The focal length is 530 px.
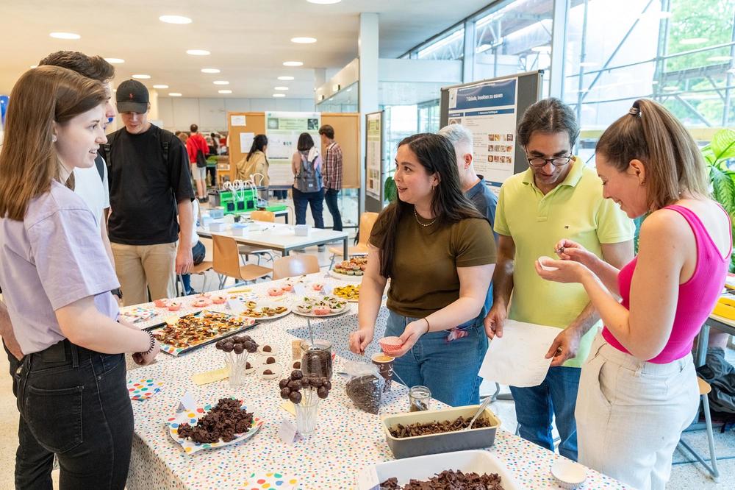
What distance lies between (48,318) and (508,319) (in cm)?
140

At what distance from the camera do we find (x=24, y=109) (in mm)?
1117

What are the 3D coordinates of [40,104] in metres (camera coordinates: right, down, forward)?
(-0.69, -0.30, 1.12)

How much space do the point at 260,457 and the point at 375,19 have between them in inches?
230

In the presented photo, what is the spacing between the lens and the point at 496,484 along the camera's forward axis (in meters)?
1.15

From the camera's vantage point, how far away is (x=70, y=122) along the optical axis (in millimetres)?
1160

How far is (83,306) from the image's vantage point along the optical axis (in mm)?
1123

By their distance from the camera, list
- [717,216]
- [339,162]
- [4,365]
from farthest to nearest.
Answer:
[339,162], [4,365], [717,216]

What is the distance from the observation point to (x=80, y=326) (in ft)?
3.67

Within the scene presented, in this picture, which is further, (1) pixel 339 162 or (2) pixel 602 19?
(1) pixel 339 162

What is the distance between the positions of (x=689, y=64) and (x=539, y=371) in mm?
2660

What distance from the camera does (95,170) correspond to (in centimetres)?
218

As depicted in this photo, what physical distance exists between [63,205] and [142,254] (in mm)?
2024

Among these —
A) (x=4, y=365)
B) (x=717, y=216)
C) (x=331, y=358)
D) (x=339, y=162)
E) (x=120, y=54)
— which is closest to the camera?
(x=717, y=216)

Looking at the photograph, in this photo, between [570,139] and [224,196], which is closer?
[570,139]

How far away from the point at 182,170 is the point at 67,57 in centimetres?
120

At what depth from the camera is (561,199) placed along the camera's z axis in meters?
1.74

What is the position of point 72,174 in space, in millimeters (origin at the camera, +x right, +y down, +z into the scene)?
(-770, -183, 1380)

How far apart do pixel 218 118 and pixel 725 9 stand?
1714 cm

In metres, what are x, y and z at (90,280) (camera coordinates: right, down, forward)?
(-0.58, 0.08, 1.12)

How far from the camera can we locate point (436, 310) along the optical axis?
177 cm

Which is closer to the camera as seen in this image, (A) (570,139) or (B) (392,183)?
(A) (570,139)

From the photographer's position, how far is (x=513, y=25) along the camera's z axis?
5379 mm
